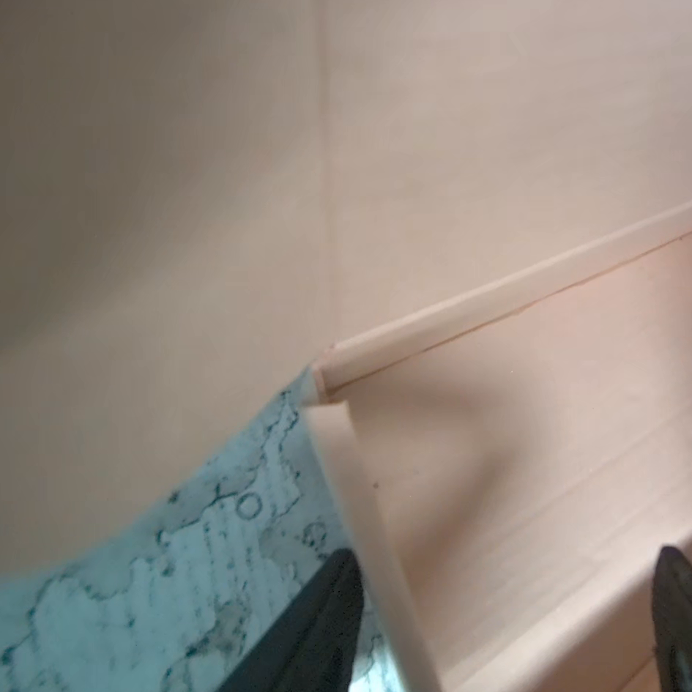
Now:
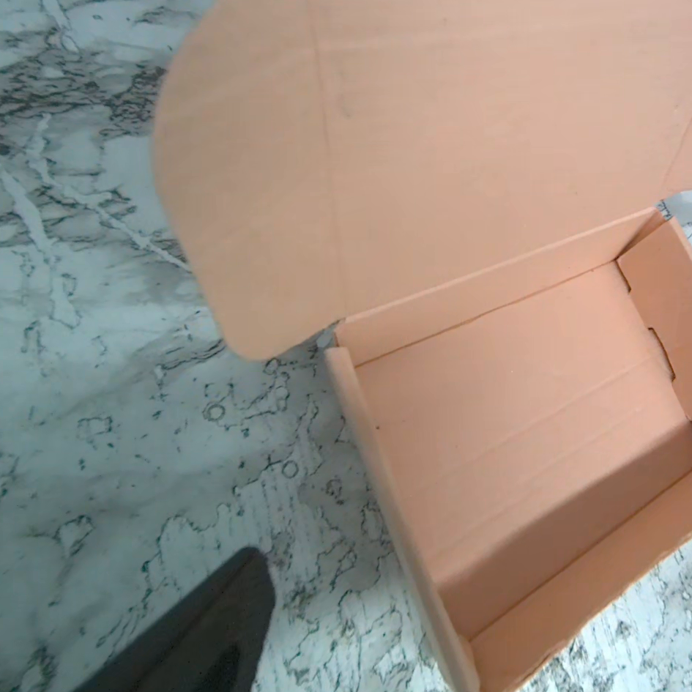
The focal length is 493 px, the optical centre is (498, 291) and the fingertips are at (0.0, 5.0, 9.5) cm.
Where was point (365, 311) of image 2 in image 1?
[365, 332]
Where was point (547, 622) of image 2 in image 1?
out of view
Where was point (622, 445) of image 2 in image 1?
out of view
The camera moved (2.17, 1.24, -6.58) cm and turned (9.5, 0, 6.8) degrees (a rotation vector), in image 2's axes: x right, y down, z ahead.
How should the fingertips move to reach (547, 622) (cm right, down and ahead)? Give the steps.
In image 1: out of view, so can't triangulate
Estimated depth: about 16.0 cm
Right of the camera: about 1.6 cm
Down from the camera: about 10.1 cm
Offset = (right, down, depth) - fingertips = (1.6, 10.1, 16.0) - (0.0, 5.0, 9.5) = (1.6, 5.1, 6.5) cm
Would closing now pinch that exact spot? no
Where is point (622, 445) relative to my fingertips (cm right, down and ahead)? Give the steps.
In image 1: out of view, so can't triangulate
Estimated depth: about 21.4 cm
Right of the camera: about 5.4 cm
Down from the camera: about 6.2 cm
Offset = (right, down, depth) - fingertips = (5.4, 6.2, 21.4) - (0.0, 5.0, 9.5) = (5.4, 1.2, 11.9) cm
Would closing now pinch that exact spot? no
